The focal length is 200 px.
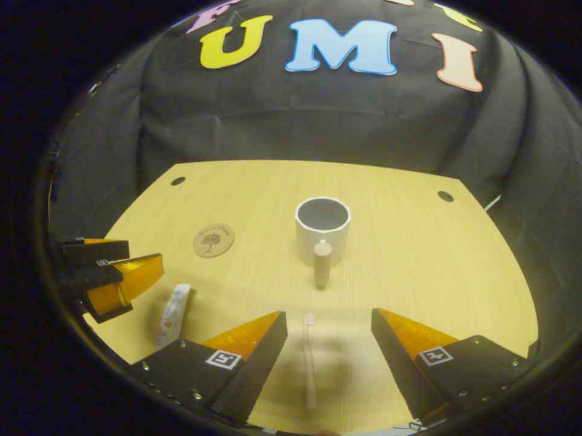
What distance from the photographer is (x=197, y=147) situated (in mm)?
725

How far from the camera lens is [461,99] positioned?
0.323m

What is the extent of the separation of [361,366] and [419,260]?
0.237 metres

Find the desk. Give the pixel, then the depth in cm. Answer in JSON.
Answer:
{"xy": [413, 267], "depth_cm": 28.5}

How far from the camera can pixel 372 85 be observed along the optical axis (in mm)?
423

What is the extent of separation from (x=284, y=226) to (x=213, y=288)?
0.199 meters

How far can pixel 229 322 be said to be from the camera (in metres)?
0.247

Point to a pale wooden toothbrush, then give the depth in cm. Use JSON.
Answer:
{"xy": [308, 357], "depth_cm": 19.6}

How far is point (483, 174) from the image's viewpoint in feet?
1.483

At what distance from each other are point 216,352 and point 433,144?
74.4 cm

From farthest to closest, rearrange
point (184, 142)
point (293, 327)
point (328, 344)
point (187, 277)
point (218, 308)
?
point (184, 142), point (187, 277), point (218, 308), point (293, 327), point (328, 344)

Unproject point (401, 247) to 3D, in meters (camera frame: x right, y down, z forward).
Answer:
(0.208, 0.065, 0.322)

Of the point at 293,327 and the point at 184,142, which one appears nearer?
the point at 293,327

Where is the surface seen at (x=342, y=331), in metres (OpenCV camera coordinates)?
(0.063, 0.181, 0.222)

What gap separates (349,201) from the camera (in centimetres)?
44.7

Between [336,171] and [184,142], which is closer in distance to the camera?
[336,171]

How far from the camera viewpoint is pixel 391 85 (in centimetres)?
40.1

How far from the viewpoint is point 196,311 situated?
261 millimetres

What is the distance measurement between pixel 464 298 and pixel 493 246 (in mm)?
221

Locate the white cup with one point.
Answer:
(322, 228)
